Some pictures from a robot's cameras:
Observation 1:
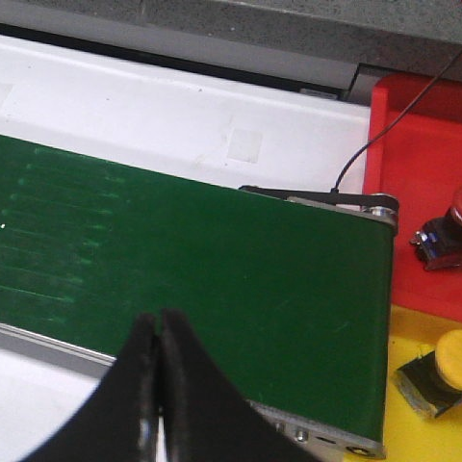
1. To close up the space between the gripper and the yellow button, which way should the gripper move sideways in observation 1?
Right.
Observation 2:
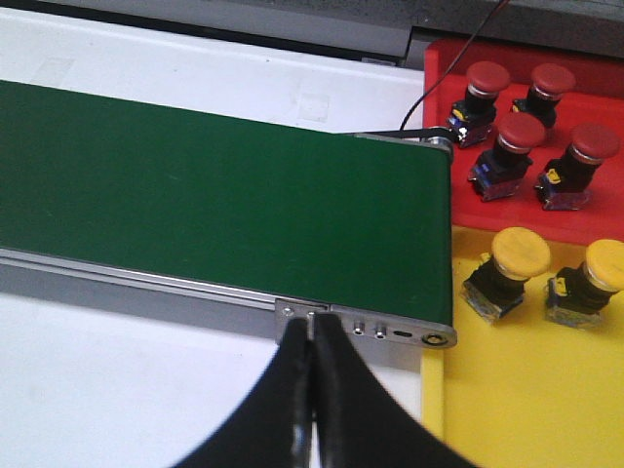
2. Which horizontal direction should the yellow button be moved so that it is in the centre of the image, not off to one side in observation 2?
Left.
